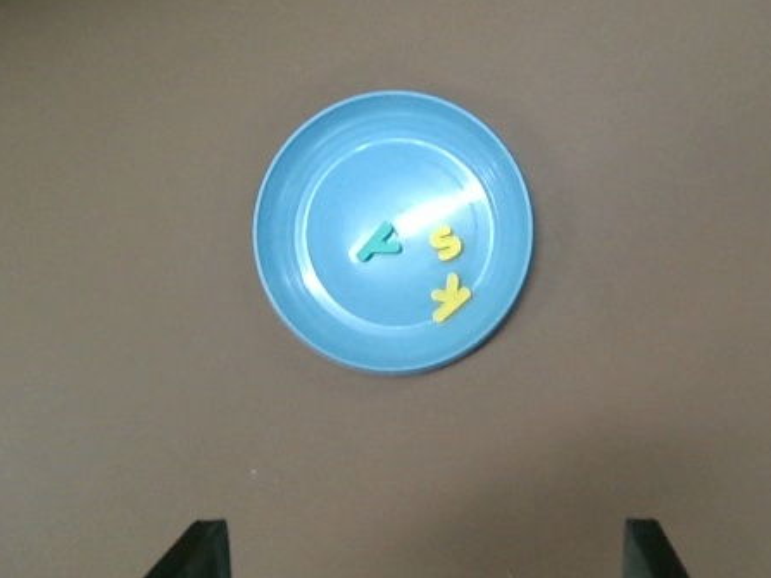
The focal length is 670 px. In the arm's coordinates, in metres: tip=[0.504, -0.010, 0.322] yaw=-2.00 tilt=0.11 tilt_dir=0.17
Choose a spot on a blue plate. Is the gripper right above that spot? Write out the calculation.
Blue plate: pixel (394, 232)
Where the gripper would land: (487, 368)
Error right in the image ~ -0.066 m
Error up in the image ~ 0.102 m
Image right, in the arm's axes = (cos(yaw), sin(yaw)) = (cos(-2.00), sin(-2.00)) = (-0.416, -0.909)
Image up, in the arm's axes = (-sin(yaw), cos(yaw)) = (0.909, -0.416)
Move = error right * image right + error up * image up = -0.066 * (-0.416, -0.909) + 0.102 * (0.909, -0.416) = (0.120, 0.018) m
Goal = tip + move = (0.504, -0.010) + (0.120, 0.018) = (0.624, 0.008) m
Length of the move = sqrt(0.120**2 + 0.018**2) = 0.121 m
Lined up (within 0.02 m)? 0.121 >= 0.02, so no
